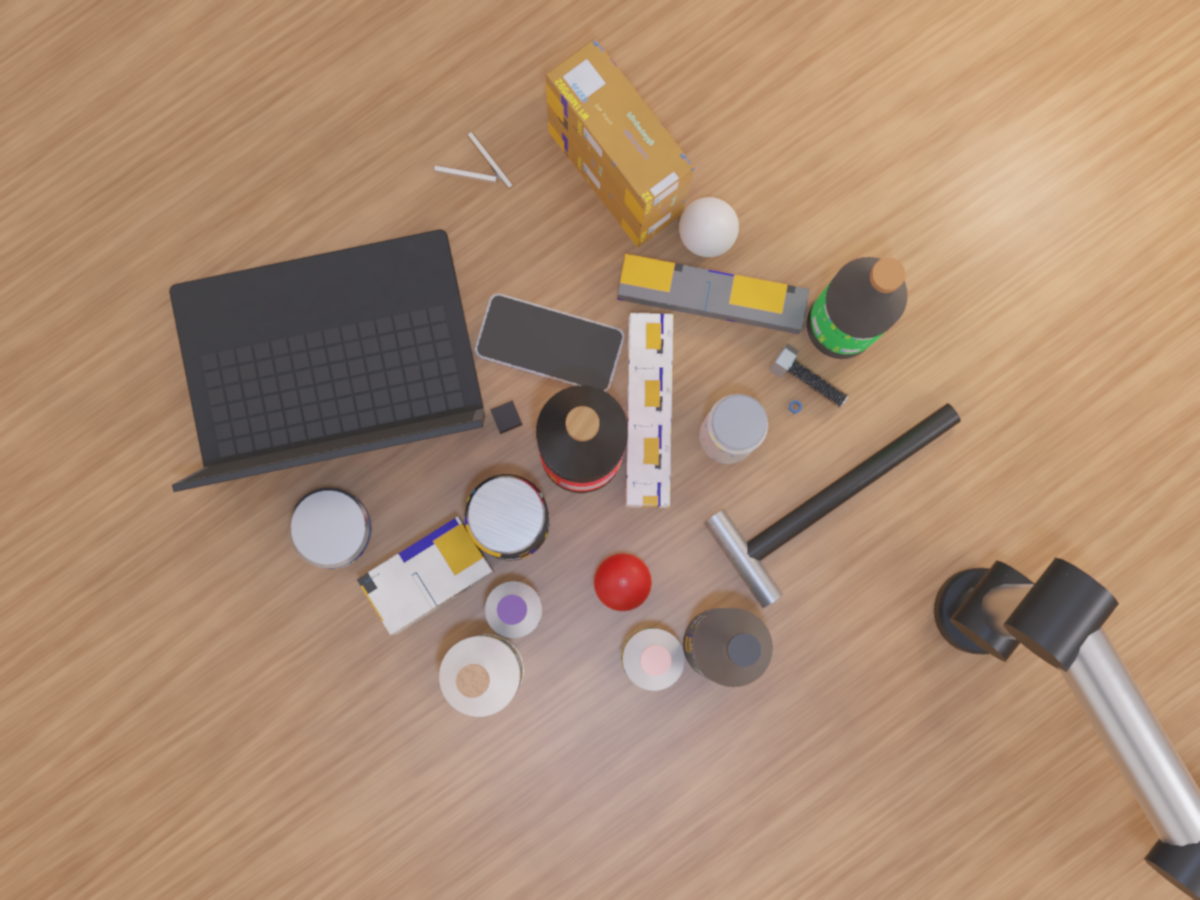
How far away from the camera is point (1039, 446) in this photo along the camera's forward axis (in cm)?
198.1

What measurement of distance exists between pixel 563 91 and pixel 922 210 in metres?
0.45

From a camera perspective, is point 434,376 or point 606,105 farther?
point 434,376

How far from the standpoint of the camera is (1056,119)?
2013 mm

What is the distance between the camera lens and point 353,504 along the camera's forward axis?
6.333 ft

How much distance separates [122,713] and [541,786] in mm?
448

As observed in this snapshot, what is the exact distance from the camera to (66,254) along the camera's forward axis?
6.511 ft

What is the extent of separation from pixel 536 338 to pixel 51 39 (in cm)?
62.2

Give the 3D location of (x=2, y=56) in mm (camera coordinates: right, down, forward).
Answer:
(-649, -427, 2002)

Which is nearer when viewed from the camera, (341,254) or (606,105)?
(606,105)

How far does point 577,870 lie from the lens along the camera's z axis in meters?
1.94

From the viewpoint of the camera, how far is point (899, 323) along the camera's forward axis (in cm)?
199.1

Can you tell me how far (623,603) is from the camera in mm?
1912

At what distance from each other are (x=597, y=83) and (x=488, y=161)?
24.1 cm

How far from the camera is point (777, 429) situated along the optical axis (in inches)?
77.91

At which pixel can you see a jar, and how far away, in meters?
(733, 428), 1.829 meters

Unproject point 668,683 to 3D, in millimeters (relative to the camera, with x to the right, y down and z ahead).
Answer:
(69, 234, 1849)
